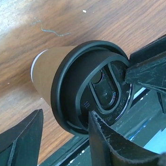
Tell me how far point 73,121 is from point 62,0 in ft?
0.521

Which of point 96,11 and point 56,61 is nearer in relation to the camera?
point 56,61

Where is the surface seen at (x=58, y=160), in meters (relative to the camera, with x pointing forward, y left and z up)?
(0.287, 0.039, -0.122)

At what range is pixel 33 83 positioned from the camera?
8.79 inches

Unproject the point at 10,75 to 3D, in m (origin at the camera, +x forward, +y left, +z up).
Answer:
(0.212, 0.086, 0.009)

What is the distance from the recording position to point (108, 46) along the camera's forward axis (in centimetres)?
16.2

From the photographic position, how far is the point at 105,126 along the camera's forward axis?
0.108 m

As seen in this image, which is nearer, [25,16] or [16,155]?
[16,155]

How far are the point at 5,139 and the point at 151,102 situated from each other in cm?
35.4

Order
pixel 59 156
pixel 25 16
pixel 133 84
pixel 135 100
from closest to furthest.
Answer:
pixel 133 84 < pixel 25 16 < pixel 59 156 < pixel 135 100

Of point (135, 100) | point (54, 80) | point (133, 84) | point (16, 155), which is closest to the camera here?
point (16, 155)

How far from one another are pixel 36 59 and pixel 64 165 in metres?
0.181

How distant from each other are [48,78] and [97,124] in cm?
7.3

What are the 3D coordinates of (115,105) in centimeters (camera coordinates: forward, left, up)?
(16.8, -3.0, -2.0)

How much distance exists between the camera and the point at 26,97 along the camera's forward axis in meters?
0.230

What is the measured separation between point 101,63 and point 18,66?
0.117 m

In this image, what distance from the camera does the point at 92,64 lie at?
143 millimetres

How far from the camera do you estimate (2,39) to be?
19.9cm

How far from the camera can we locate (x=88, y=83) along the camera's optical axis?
145 mm

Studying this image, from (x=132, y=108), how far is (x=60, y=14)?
0.739ft

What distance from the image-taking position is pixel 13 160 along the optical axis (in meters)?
0.072

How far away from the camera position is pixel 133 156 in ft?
0.209
